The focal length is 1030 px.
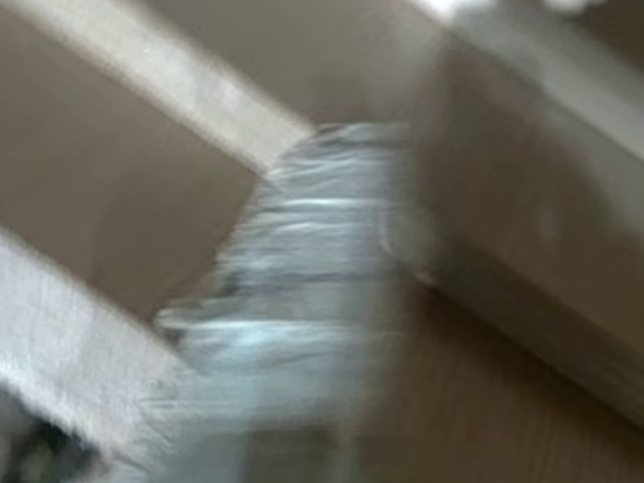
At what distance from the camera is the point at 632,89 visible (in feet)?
1.118

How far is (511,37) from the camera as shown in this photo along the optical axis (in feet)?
1.143

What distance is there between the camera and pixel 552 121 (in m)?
0.336

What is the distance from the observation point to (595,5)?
1.097 feet

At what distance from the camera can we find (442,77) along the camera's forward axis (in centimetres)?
33.0

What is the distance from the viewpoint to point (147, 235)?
0.238m
